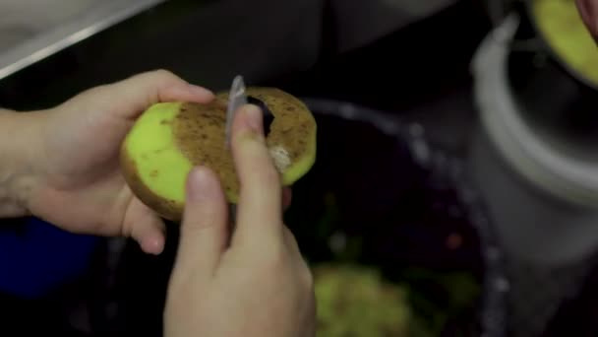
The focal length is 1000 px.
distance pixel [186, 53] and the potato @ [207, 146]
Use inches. About 7.0 in
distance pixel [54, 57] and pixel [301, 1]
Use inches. About 7.6 in
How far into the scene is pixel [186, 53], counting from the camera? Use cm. About 69.8 cm
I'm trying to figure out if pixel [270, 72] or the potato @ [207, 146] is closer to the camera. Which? The potato @ [207, 146]
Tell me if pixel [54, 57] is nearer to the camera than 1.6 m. Yep
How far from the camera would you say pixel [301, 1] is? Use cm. About 74.0 cm
